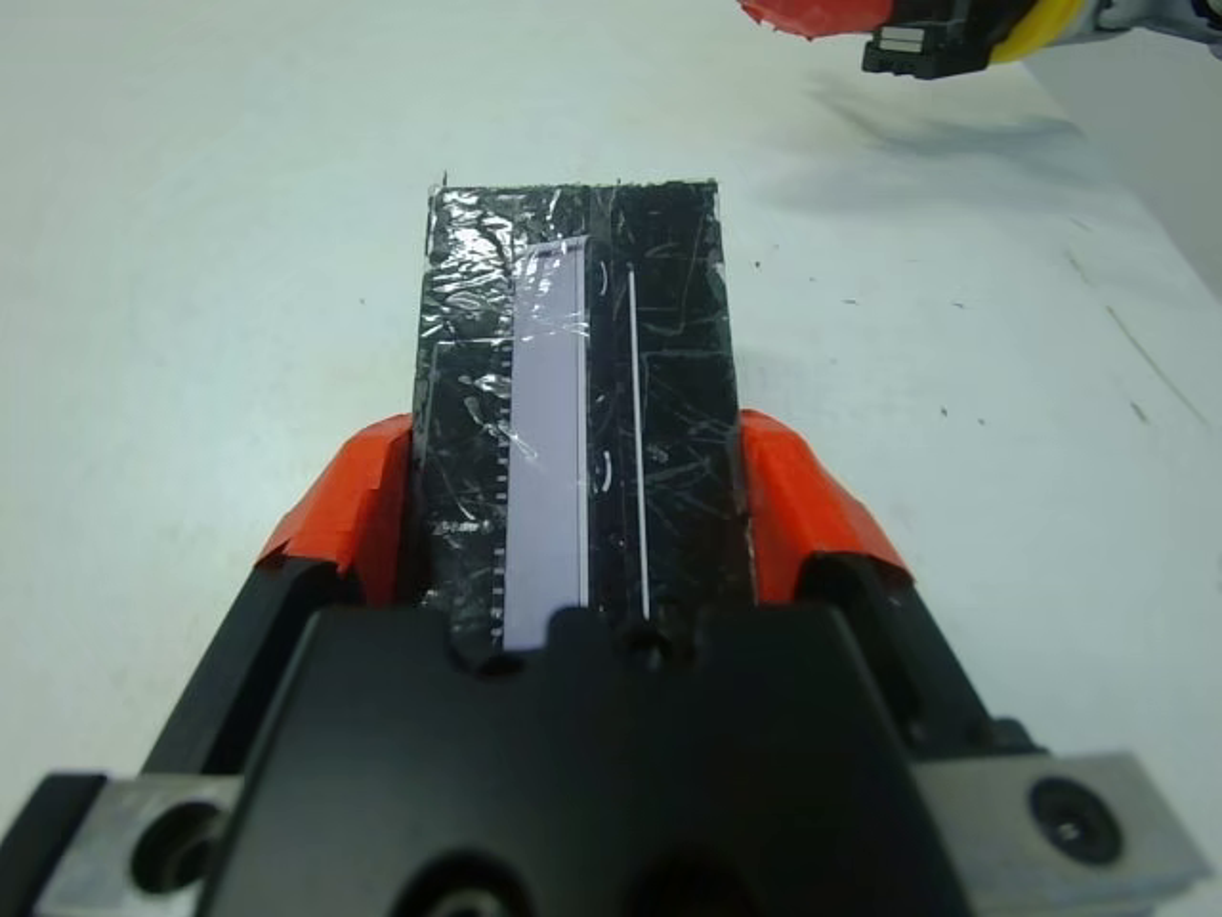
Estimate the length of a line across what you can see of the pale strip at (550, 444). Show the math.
True size ≈ 1.4 cm
Edge pixels: (510, 444), (587, 444)
Apparent size = 587 − 510 = 77 px
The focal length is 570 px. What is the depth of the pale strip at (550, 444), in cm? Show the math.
Distance = focal length × true size / apparent size = 570 × 1.4 / 77 = 10.4 cm
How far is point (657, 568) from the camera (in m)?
0.095
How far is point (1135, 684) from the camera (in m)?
0.112
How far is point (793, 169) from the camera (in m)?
0.218
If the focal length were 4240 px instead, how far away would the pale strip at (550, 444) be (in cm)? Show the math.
Distance = focal length × true size / apparent size = 4240 × 1.4 / 77 = 77.1 cm
